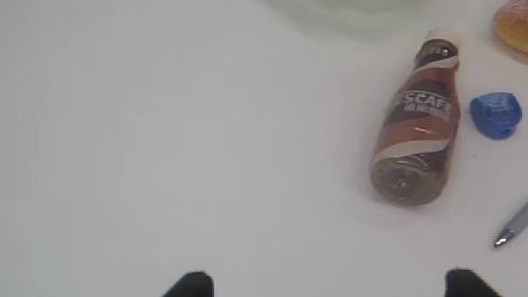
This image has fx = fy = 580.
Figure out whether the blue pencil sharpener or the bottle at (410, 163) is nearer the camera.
Going with the bottle.

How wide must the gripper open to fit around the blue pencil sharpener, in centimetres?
Probably around 3.8cm.

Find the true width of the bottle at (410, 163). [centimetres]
5.3cm or so.

